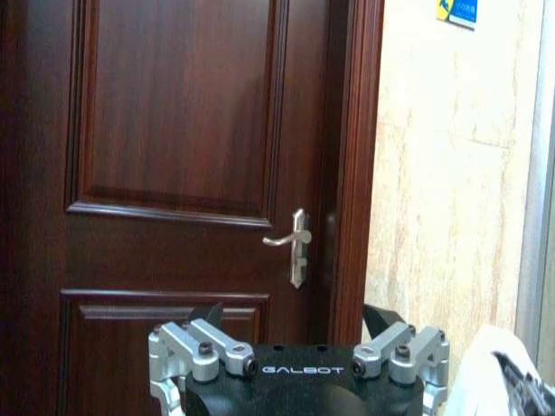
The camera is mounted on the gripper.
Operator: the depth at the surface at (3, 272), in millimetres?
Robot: Roughly 569 millimetres.
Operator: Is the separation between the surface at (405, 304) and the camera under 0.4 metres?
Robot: No.
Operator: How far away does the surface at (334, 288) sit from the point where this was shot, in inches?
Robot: Roughly 25.5 inches.
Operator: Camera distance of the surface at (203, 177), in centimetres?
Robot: Roughly 66.7 centimetres.
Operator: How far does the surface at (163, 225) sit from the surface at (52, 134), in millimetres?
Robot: Roughly 250 millimetres.
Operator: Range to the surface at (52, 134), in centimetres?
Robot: Roughly 58.7 centimetres.
